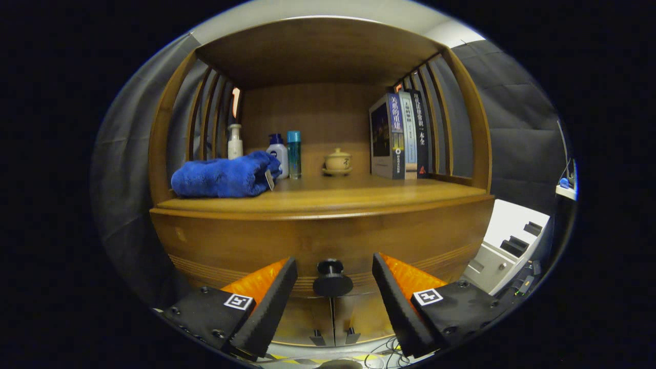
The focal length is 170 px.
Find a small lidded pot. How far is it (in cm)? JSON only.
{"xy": [338, 162], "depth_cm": 44.8}
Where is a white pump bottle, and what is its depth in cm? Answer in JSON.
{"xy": [234, 141], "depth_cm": 41.4}
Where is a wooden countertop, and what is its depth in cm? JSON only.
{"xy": [359, 197], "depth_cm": 20.4}
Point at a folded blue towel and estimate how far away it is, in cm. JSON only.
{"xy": [226, 176], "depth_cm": 19.6}
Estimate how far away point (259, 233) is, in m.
0.16
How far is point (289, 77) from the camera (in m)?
0.43
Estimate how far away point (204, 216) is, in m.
0.15
